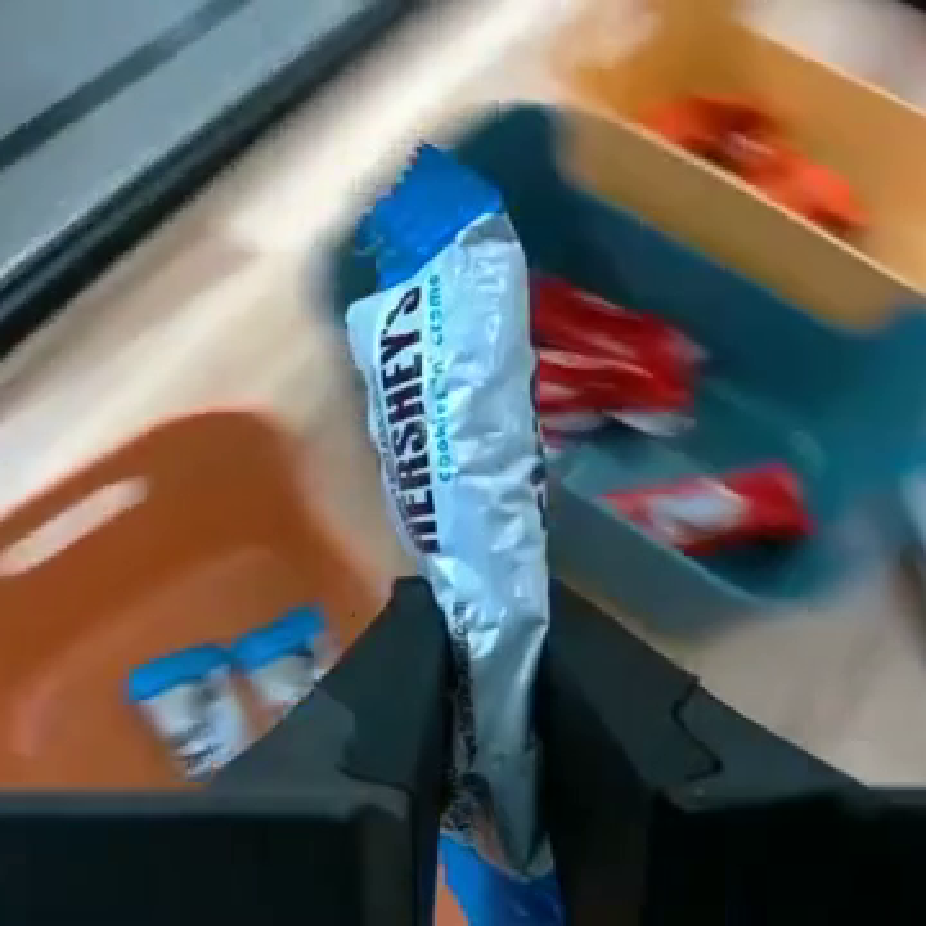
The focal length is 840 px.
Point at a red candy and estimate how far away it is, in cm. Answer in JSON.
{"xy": [708, 513], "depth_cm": 30.8}
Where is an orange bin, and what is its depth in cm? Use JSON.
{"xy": [176, 544], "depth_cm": 29.8}
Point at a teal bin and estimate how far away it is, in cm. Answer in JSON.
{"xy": [821, 399], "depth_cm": 33.8}
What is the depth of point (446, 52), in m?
0.471
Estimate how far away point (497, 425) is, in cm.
9.4
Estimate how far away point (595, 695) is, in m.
0.074
